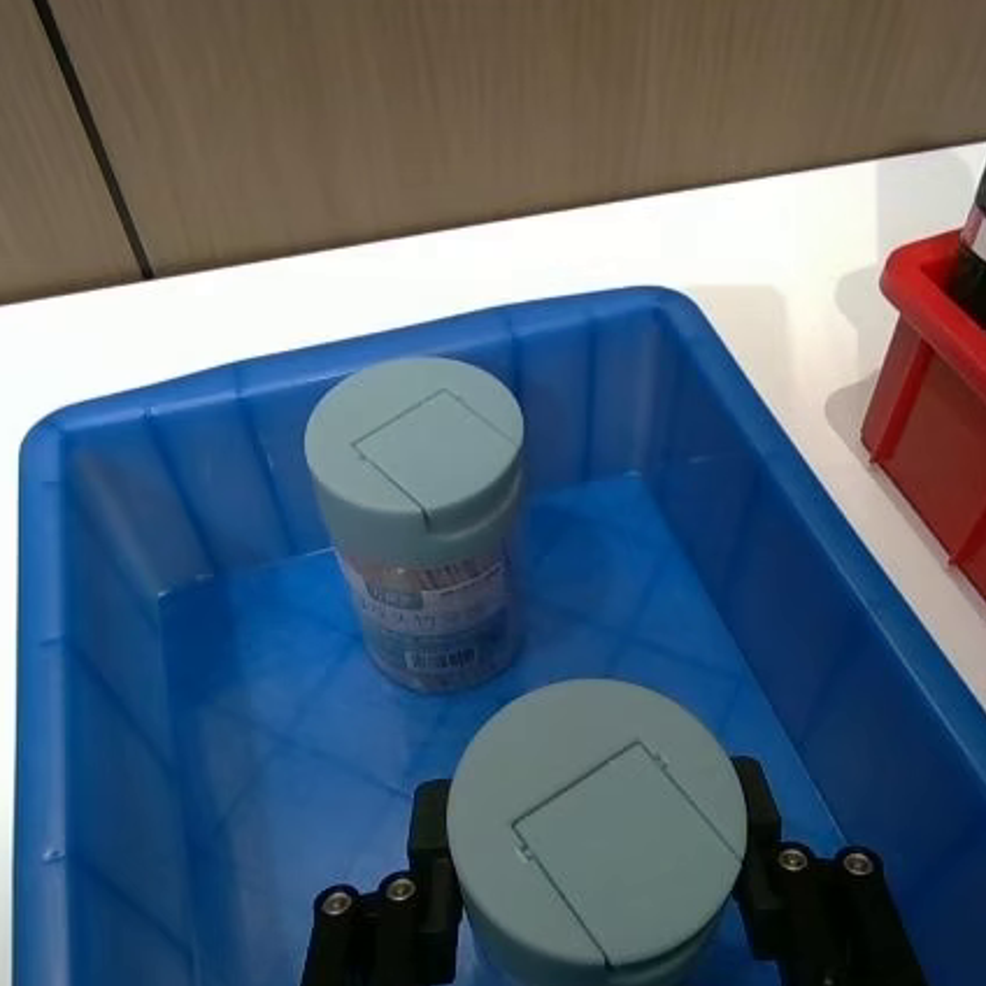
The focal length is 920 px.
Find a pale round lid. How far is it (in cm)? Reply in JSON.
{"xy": [598, 803], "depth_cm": 15.7}
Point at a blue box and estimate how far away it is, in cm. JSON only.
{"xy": [219, 763], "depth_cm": 23.4}
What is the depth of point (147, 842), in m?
0.193
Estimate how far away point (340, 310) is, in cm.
36.7
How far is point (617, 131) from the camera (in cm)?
40.0
